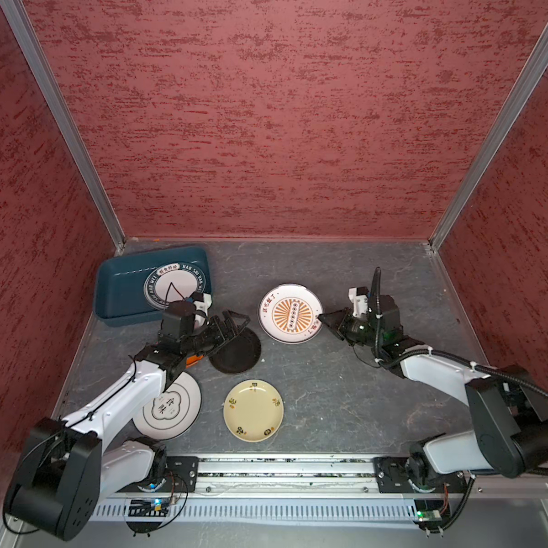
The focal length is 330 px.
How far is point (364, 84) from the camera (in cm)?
85.6
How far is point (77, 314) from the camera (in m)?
1.005
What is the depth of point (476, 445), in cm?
48.7
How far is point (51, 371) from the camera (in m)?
0.876
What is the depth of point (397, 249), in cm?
123.9
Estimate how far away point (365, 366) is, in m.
0.931
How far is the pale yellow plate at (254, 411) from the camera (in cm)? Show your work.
Edges: (223, 411), (285, 411)
True span: about 15.8 cm
Apparent span = 285 - 223 = 62 px
Depth = focal length * true span / apparent span = 330 * 15.8 / 62 = 84.1 cm
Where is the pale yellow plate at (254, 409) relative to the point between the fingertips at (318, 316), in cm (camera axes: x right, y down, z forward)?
-17.5, 23.3, -5.1
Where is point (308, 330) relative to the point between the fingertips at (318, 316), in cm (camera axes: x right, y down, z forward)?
-3.0, 3.7, -1.7
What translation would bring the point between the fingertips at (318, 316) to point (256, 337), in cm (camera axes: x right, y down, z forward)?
-17.1, 7.3, 7.5
